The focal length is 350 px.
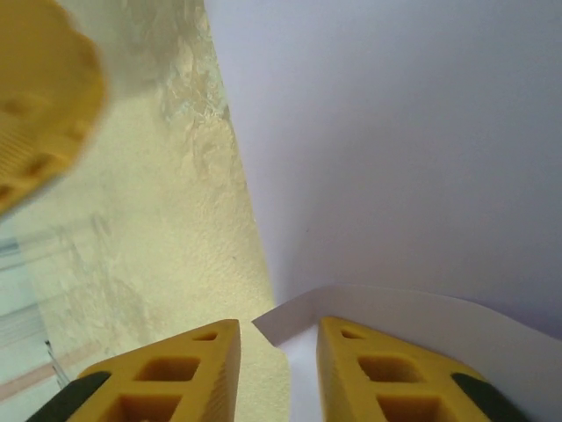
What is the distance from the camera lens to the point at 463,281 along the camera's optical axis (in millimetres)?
64

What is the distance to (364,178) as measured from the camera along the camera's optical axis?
73 mm

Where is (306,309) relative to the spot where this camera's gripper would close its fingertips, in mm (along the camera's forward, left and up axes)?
(1, -7, 7)

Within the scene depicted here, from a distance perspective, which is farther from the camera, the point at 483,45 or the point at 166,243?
the point at 166,243

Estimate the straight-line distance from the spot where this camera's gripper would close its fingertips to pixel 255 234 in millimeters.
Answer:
30

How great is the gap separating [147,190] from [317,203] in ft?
0.311

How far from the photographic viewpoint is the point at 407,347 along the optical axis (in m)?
0.074

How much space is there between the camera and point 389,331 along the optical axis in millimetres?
78

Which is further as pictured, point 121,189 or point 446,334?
point 121,189

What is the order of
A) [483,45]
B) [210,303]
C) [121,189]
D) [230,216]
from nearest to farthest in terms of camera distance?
[483,45]
[230,216]
[210,303]
[121,189]

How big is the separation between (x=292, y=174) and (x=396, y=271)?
34 mm

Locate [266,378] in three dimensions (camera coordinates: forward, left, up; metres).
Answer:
(0.121, 0.004, -0.060)

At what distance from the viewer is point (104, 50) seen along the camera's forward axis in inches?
5.75

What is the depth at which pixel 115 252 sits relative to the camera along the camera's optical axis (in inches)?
8.00

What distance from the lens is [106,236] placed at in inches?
8.10

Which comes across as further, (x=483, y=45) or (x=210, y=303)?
(x=210, y=303)

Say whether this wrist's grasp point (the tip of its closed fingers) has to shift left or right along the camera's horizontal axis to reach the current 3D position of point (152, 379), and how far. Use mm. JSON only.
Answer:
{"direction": "left", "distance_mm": 27}

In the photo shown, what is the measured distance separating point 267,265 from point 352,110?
54 millimetres

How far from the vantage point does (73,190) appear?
0.766 ft

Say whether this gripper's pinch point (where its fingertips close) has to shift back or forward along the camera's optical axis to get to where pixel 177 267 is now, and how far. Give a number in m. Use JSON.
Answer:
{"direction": "forward", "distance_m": 0.055}

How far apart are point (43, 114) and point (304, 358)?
0.292 ft

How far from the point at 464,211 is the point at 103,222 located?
19.9cm

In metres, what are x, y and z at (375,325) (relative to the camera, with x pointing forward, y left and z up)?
(0.080, -0.023, -0.027)

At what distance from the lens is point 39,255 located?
1.338ft

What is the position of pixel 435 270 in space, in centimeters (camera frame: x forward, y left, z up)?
(6.7, -3.0, -1.2)

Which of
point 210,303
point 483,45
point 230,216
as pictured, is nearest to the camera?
point 483,45
